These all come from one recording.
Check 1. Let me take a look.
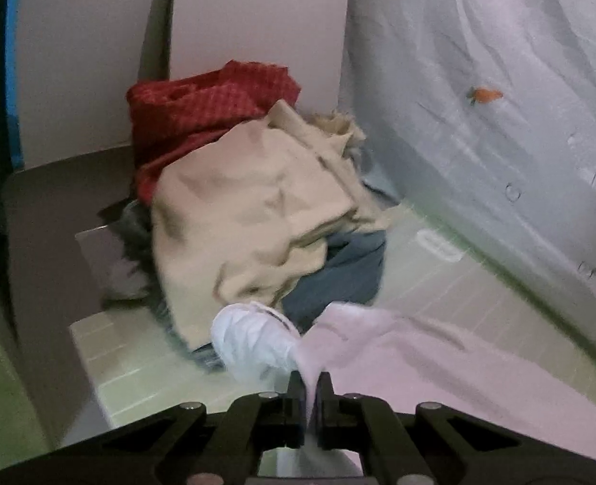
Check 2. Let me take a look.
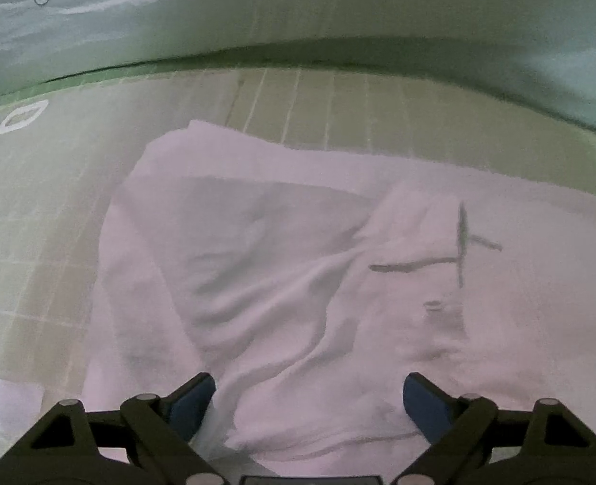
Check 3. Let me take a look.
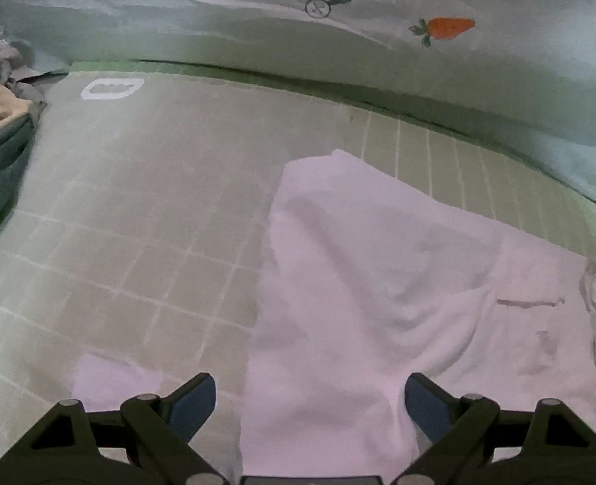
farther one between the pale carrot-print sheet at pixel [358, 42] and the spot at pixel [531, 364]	the pale carrot-print sheet at pixel [358, 42]
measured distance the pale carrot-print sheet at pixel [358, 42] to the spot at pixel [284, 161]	186 mm
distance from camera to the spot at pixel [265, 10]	359 mm
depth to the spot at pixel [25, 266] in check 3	225 mm
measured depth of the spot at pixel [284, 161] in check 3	337 mm
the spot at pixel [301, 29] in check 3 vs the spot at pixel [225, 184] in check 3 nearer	the spot at pixel [225, 184] in check 3
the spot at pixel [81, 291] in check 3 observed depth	222 mm
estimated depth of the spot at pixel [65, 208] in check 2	265 mm
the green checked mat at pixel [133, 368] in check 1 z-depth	331 mm
